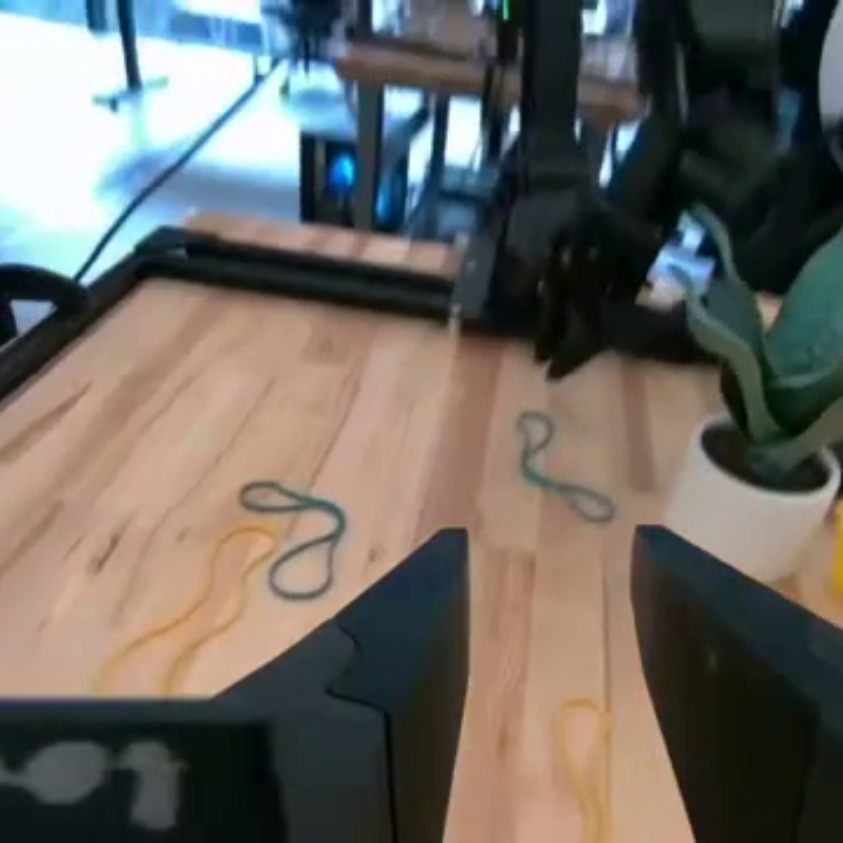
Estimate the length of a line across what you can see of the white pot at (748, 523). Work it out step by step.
Actual span: about 9.4 cm
Opposite edges: (681, 472), (821, 526)
Span in pixels = sqrt((821 - 681)^2 + (526 - 472)^2) = 150 px
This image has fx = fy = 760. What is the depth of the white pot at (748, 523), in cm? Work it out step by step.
Depth = focal length * actual span / span in pixels = 760 * 9.4 / 150 = 47.6 cm
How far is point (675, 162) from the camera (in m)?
0.48
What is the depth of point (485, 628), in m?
0.44
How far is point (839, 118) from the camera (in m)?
0.50
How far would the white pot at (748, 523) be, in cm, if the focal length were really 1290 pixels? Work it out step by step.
Depth = focal length * actual span / span in pixels = 1290 * 9.4 / 150 = 80.8 cm
